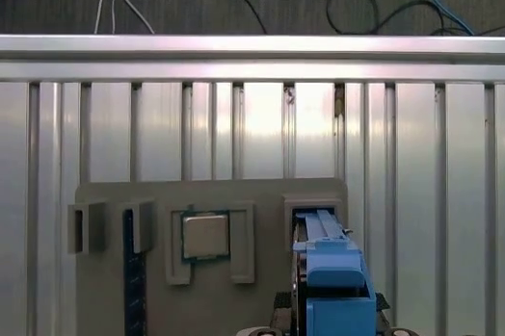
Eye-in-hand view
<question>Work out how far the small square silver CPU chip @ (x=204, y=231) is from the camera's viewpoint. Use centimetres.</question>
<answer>About 28.1 centimetres</answer>
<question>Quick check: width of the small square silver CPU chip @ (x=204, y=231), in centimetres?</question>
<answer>About 3.3 centimetres</answer>
